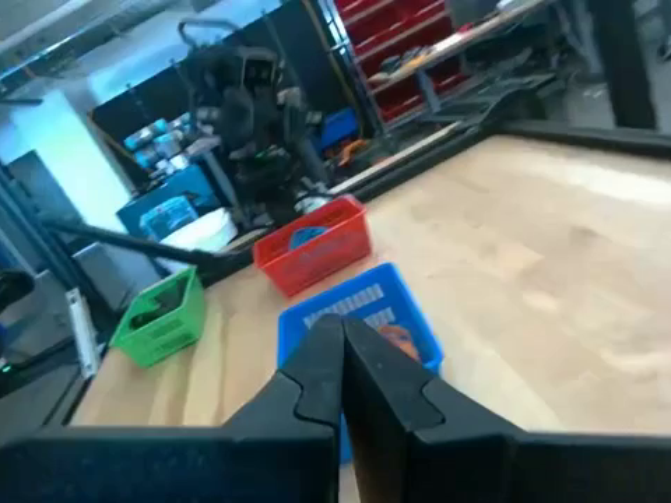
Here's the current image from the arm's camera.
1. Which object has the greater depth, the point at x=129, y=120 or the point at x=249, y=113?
point at x=129, y=120
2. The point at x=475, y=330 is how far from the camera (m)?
0.371
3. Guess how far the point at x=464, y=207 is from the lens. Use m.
0.576
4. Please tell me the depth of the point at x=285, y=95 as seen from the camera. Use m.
0.592
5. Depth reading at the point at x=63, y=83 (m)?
4.251
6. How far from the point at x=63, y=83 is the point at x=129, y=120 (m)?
1.090
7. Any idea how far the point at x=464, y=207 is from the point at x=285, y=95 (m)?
0.270
